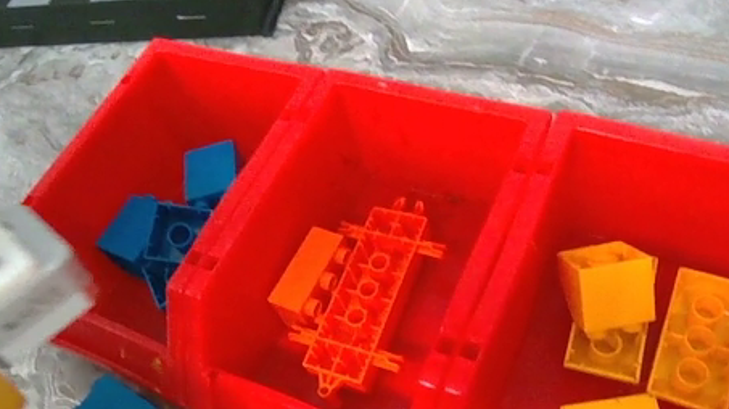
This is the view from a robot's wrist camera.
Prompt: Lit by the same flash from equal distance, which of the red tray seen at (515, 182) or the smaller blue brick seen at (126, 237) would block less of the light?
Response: the smaller blue brick

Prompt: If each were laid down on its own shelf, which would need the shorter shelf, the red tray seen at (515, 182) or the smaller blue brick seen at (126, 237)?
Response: the smaller blue brick

